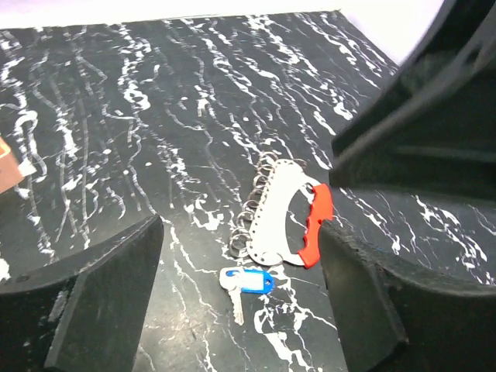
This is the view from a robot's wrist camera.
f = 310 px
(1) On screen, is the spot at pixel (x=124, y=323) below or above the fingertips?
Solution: below
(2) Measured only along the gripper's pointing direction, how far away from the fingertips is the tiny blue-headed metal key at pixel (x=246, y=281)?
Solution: 40 mm
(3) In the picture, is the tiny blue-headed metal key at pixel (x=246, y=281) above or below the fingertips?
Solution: below
